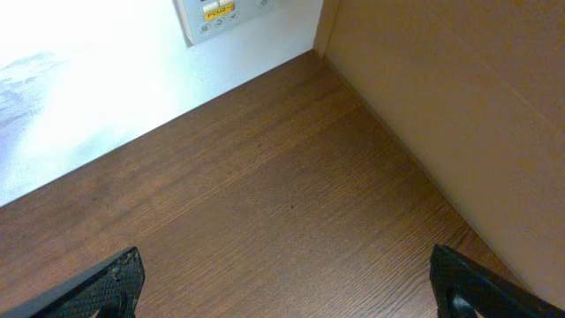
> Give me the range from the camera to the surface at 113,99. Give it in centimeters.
About 36.5 centimeters from the camera.
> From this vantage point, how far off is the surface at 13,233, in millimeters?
384 millimeters.
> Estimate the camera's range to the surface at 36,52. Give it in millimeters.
Around 268 millimeters.
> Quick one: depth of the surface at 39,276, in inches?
I'd estimate 14.4 inches.
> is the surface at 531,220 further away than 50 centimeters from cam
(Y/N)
N.
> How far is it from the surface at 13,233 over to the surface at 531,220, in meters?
Roughly 0.686 meters.
